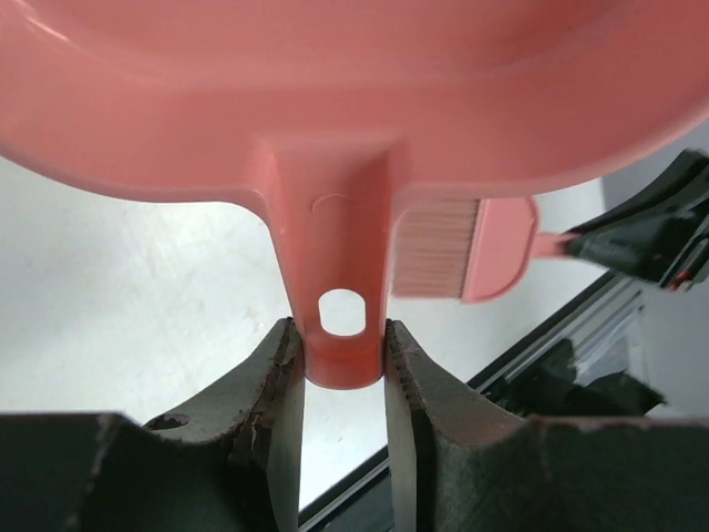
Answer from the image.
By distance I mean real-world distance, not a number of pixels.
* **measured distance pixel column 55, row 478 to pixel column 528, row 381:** 66.7 cm
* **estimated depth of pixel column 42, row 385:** 32.5 cm
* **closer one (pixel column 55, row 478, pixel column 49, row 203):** Pixel column 55, row 478
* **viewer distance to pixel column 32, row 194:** 31.5 cm
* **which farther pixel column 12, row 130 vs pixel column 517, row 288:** Pixel column 517, row 288
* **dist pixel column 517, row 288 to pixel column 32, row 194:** 53.7 cm
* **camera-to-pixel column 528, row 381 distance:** 63.0 cm
